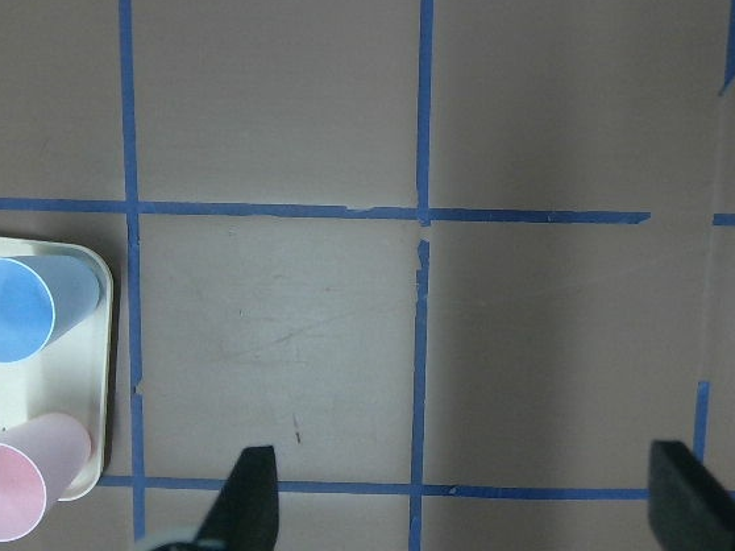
Question: Give the straight-line distance between the cup at pixel column 34, row 459 and the tool tip. Measure in cm. Roughly is fine.
Answer: 42

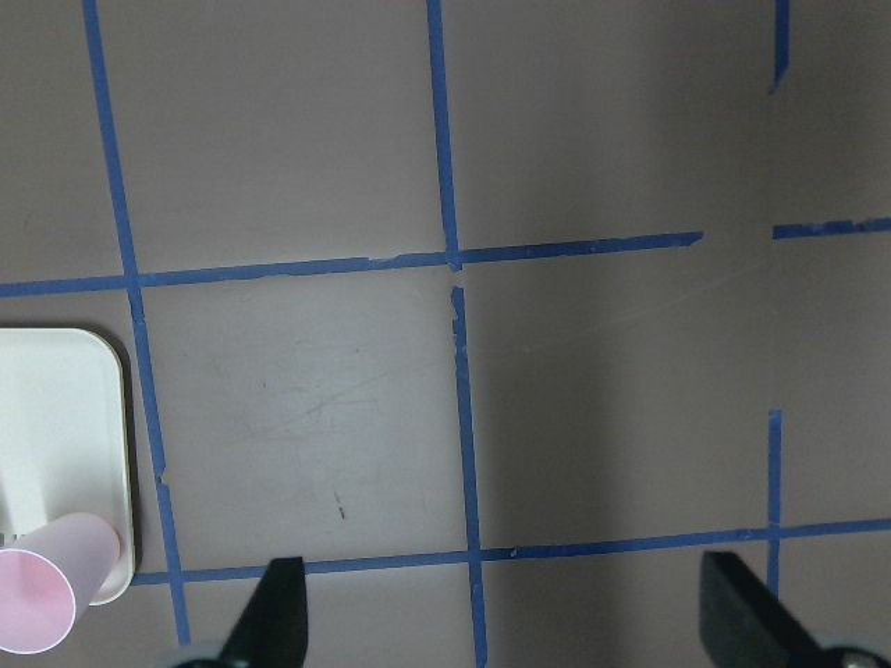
Question: Give the straight-line distance between the cup at pixel column 70, row 562 and the tool tip. Measure in cm. Roughly is fine.
Answer: 40

